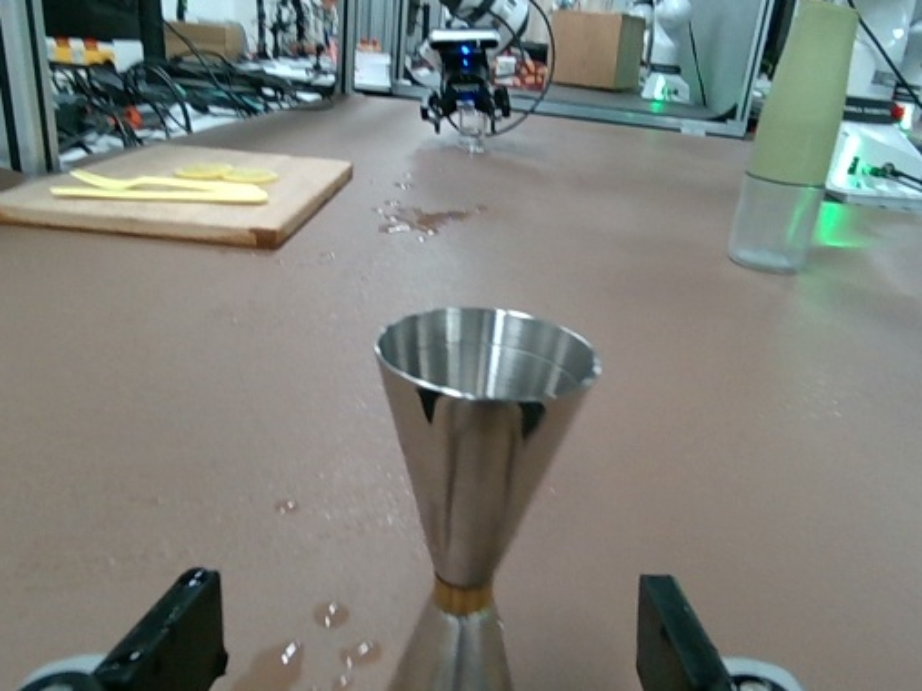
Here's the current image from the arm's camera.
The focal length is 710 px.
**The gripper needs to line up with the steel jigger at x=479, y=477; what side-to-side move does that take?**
11 millimeters to the right.

